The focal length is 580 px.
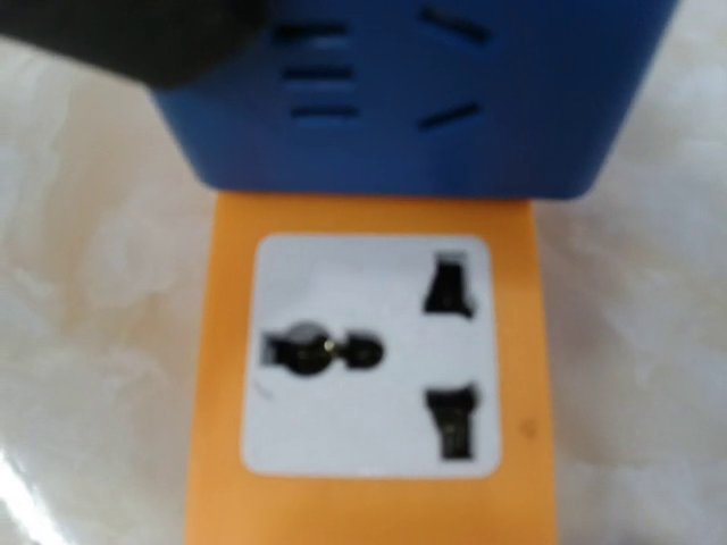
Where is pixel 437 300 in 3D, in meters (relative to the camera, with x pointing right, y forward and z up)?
(0.011, 0.080, -0.004)

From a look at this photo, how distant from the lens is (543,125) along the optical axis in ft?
0.212

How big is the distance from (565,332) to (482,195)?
0.046m

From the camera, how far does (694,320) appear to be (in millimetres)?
111

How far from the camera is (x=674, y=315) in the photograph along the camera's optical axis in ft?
0.367

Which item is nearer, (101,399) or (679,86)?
(101,399)

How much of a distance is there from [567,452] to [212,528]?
0.068 meters

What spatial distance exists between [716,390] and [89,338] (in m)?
0.131

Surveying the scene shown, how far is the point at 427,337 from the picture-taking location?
7.6 cm

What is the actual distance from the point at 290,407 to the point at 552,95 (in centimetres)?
4.9

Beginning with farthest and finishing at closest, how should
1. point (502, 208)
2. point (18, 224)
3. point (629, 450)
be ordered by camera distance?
point (18, 224), point (629, 450), point (502, 208)

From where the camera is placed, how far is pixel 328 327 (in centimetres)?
7.8

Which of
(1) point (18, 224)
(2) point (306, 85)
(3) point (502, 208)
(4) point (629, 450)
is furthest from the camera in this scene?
(1) point (18, 224)

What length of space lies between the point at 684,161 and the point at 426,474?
0.100m

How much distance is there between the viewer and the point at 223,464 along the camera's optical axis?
72 mm

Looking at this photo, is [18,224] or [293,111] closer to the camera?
[293,111]

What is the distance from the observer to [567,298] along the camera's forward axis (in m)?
0.114

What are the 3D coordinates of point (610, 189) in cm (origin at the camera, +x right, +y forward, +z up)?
(5.6, 12.2, 1.9)

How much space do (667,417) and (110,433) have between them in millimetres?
111

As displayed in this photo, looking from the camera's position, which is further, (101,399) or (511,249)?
(101,399)

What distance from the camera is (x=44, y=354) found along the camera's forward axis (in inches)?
4.48

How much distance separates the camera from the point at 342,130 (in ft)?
0.225

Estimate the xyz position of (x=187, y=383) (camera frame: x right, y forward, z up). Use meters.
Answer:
(-0.034, 0.111, -0.022)
